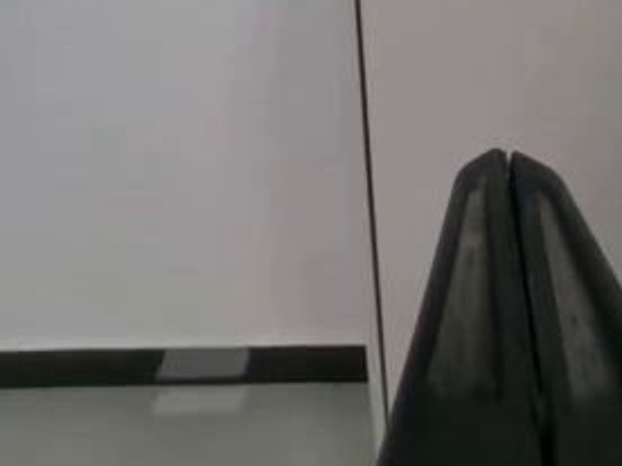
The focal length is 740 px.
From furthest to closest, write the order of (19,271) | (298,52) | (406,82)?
(19,271) → (298,52) → (406,82)

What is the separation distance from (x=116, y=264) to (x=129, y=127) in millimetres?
193

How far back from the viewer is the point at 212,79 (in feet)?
2.332

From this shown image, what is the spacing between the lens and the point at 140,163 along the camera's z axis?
783 millimetres

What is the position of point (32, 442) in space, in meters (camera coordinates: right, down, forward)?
(-0.331, 0.255, 0.972)

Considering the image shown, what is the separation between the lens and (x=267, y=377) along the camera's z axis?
38.51 inches

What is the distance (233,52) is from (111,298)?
14.58 inches

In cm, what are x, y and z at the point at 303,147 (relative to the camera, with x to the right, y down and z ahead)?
(-0.5, -8.7, 74.9)

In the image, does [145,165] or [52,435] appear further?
[52,435]

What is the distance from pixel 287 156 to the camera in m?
0.759

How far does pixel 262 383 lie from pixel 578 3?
74.8 cm

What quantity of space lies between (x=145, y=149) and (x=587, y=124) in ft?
1.655

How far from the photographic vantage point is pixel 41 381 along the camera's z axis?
1.017 metres

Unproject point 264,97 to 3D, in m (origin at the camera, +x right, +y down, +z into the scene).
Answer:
(-0.041, -0.131, 0.717)

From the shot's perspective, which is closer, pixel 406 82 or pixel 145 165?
pixel 406 82

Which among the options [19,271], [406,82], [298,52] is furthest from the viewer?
[19,271]

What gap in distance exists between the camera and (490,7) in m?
0.337

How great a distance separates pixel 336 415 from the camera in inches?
36.88

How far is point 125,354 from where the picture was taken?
0.973m

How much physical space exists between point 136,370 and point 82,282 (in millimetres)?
150

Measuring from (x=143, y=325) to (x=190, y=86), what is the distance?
0.350 m

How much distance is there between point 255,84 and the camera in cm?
70.9
